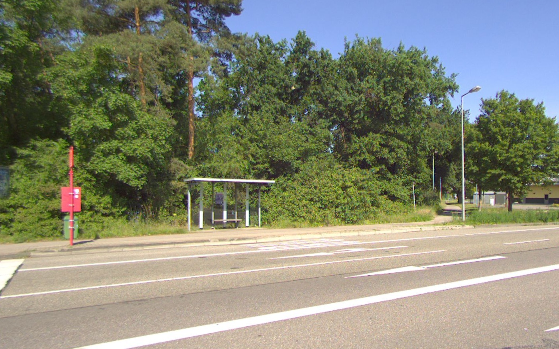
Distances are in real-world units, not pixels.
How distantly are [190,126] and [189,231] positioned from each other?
1041cm

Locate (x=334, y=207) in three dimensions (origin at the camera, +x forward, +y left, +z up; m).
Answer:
(22.55, -3.20, -1.82)

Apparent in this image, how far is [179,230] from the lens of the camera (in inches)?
688

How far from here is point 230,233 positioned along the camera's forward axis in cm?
1462

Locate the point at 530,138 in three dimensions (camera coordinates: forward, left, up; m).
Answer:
(28.75, -18.88, 2.58)

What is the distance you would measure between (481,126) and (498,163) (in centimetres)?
382

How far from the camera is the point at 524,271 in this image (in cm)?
676

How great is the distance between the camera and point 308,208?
72.1ft

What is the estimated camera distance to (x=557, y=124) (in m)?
28.2

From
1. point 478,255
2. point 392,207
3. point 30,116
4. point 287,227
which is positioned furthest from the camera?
point 392,207

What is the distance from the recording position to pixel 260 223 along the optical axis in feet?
69.2

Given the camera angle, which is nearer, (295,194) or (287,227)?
(287,227)

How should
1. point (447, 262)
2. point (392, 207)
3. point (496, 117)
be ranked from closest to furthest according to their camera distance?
point (447, 262)
point (392, 207)
point (496, 117)

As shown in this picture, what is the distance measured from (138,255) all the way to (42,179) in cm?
994

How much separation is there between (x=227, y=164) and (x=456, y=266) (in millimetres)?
17628

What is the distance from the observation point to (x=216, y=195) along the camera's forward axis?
806 inches

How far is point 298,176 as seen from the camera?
24.4 metres

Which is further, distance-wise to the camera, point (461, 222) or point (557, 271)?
point (461, 222)

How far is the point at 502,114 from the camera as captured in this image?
98.5 feet

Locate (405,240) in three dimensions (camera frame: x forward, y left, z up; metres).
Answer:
(12.42, -4.09, -2.06)

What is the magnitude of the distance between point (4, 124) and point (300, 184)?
18.6 m

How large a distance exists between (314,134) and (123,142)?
12.9 meters

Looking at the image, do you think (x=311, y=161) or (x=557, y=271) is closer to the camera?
(x=557, y=271)
